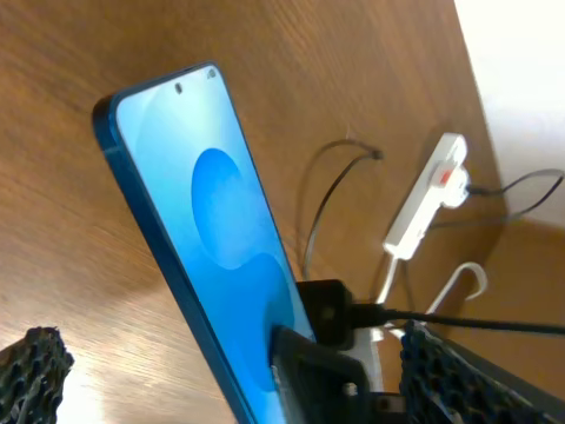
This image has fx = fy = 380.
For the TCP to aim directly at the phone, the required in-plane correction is two centimetres to the left and four centimetres up.
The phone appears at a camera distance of twelve centimetres.
